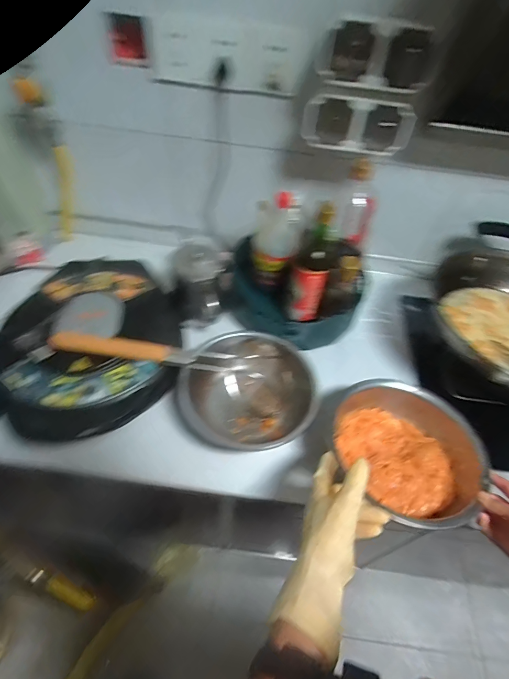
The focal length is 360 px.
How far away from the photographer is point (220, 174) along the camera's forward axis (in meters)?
0.75

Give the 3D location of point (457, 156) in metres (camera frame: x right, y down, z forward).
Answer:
(0.384, -0.346, 0.691)

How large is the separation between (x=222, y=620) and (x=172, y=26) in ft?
4.54

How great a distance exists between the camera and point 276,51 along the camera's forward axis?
0.59 metres

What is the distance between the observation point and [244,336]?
643 millimetres

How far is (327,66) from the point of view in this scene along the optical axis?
1.822ft

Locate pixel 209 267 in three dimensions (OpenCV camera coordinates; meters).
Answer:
(-0.086, -0.136, 0.690)

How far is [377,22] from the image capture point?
518 millimetres

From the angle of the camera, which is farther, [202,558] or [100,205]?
[202,558]

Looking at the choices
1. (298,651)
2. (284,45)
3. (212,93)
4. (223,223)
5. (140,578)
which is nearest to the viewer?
(298,651)

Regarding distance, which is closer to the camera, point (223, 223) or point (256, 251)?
point (256, 251)

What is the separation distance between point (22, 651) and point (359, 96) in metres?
1.58

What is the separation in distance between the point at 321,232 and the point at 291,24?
30.9 centimetres

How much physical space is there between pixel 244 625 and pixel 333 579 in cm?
90.0

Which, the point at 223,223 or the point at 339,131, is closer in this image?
the point at 339,131

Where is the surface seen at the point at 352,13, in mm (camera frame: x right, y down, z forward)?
(140, -464, 520)

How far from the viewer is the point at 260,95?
0.63 m

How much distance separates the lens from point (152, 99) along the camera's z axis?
702 mm

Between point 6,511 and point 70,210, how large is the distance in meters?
0.83

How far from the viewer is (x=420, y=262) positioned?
2.931 feet

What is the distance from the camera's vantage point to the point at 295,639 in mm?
316

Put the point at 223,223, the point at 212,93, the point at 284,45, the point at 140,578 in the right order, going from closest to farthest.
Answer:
the point at 284,45, the point at 212,93, the point at 223,223, the point at 140,578

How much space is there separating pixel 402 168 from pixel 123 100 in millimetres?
565
